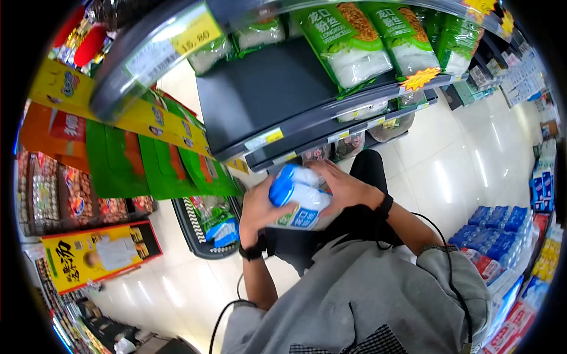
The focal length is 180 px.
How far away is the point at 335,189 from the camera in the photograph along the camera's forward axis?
415 mm

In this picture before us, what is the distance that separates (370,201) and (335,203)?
0.09 metres

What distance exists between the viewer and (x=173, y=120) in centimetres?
25.8

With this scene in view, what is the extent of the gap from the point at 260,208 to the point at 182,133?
21.4 centimetres

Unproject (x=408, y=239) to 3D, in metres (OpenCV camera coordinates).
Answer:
(0.269, 0.132, 0.345)

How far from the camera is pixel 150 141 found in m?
0.18

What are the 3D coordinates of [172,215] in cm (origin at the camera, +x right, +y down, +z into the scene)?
(-101.6, 27.1, 127.4)

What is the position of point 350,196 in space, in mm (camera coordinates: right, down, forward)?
(132, 32, 402)

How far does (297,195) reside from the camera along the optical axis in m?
0.40

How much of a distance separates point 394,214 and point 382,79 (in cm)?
31.4

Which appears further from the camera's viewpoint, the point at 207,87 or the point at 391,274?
the point at 207,87

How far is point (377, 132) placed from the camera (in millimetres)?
868

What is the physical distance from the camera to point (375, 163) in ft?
2.38

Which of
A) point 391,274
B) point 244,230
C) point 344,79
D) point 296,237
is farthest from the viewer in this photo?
point 296,237

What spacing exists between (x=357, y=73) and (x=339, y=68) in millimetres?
39

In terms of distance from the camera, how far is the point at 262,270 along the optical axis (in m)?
0.39

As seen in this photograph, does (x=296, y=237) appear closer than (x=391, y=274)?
No

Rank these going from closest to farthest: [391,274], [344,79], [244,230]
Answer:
[391,274] → [344,79] → [244,230]

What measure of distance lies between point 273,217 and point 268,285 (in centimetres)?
18.7

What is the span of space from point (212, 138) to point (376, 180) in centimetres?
61.2

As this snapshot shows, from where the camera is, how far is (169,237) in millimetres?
1266

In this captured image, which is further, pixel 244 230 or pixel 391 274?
pixel 244 230

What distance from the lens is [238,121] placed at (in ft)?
1.24
